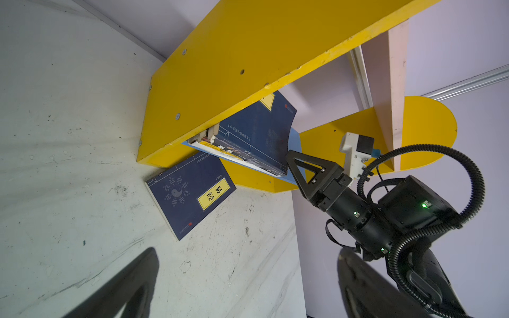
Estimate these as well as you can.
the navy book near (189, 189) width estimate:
5.1 in
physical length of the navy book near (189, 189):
7.1 in
